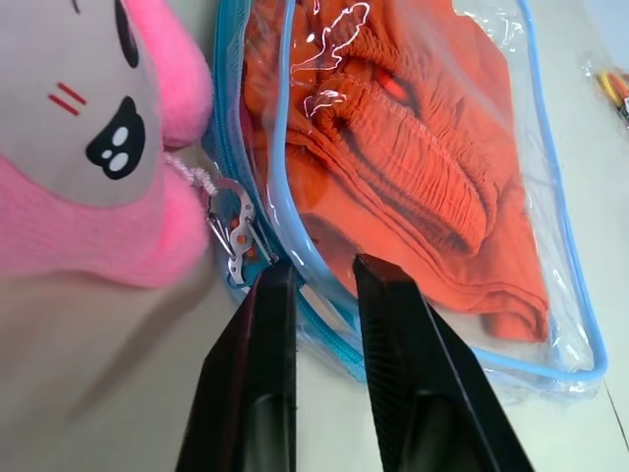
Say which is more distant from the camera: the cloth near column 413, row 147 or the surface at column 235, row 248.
cloth near column 413, row 147
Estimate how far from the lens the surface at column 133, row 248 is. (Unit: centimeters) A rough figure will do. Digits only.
9
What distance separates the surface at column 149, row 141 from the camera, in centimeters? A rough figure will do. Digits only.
8
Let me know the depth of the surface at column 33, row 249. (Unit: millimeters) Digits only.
72
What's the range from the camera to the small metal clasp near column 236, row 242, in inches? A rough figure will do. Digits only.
4
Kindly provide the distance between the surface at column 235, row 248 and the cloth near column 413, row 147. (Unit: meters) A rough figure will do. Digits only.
0.08
